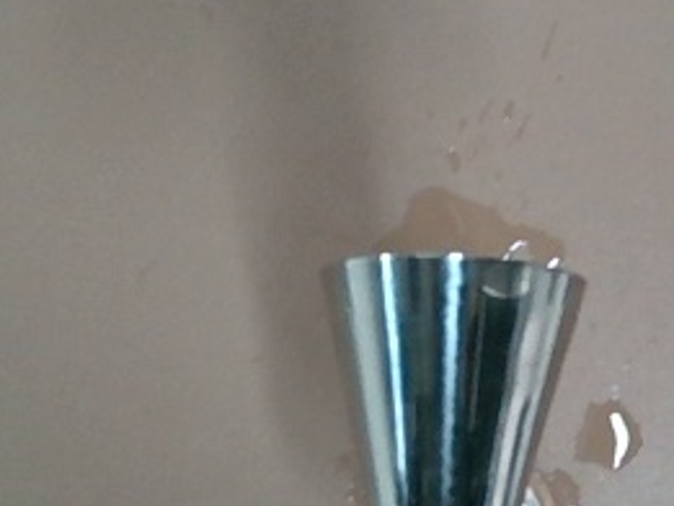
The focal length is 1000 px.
Operator: Tell me the distance from the viewpoint to pixel <344, 153>. Measure in cm. No need to be exact. Number only.
Robot: 36
Operator: Out of pixel <417, 329> and pixel <1, 6>, which one is the farther away?
Robot: pixel <1, 6>
Operator: what depth is pixel <272, 269> at
Measure in cm. No need to be exact. Number only.
Robot: 37
Operator: Compute the norm of the vector from pixel <670, 365> to pixel <590, 1>. Measure in cm. No need to be exact. Number only.
Robot: 13
